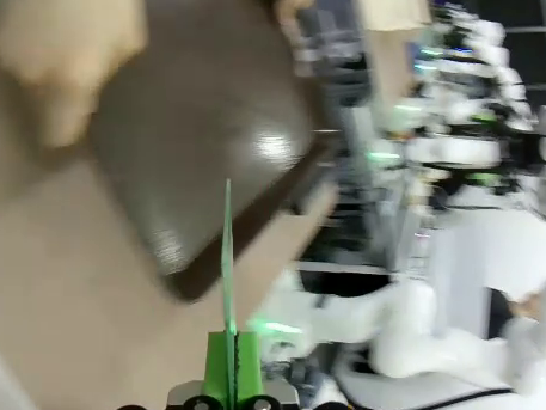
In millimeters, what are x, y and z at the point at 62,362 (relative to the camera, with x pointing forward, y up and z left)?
(417, -175, 232)

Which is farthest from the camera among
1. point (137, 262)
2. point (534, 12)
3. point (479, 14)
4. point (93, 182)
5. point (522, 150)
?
point (479, 14)

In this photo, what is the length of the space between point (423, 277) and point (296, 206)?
5.215ft

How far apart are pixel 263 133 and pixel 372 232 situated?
5.515 ft

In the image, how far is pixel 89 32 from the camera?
0.742ft

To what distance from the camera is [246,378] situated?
4.99 inches

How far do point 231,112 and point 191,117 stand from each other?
0.06 metres

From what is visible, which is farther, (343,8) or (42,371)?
(343,8)

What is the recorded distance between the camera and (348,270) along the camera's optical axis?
2.39 m

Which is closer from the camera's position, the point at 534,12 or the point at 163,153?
the point at 163,153

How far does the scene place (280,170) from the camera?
1.702ft

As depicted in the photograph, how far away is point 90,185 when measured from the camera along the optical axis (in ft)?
1.53

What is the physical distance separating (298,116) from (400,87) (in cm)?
156.5

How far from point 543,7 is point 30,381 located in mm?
5559

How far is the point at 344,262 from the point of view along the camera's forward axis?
8.124ft

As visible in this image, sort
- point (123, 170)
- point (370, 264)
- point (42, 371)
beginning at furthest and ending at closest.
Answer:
point (370, 264), point (42, 371), point (123, 170)

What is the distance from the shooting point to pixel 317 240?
2.71m

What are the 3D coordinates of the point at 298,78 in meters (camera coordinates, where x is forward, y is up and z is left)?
(0.561, 0.169, -0.035)

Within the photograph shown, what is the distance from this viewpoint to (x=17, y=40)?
0.726 feet

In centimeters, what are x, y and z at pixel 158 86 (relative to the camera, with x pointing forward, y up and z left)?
(39.3, 11.4, 10.8)

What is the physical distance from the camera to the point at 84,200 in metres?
0.46

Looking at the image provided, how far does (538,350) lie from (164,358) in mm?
756

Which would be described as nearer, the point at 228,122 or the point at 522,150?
the point at 228,122
